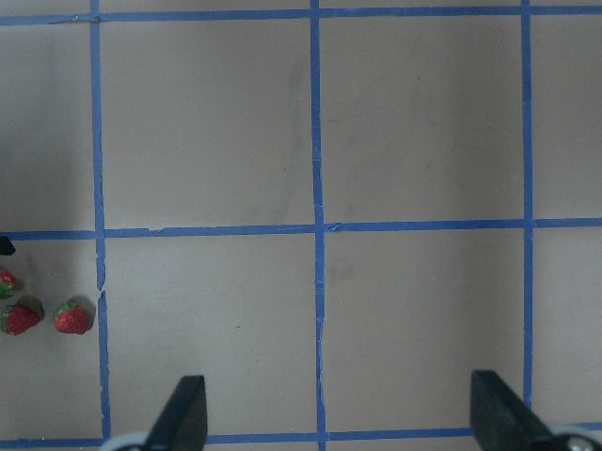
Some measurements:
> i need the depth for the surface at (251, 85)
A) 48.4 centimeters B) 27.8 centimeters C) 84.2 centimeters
A
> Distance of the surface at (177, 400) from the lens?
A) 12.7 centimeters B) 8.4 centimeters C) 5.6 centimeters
A
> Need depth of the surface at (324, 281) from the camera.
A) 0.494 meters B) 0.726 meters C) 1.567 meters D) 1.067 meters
A
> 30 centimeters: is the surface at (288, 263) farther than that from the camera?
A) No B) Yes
B
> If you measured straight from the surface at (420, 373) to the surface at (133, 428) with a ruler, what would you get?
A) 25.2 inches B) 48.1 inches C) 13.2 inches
C
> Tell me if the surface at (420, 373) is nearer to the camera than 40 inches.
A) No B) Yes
B
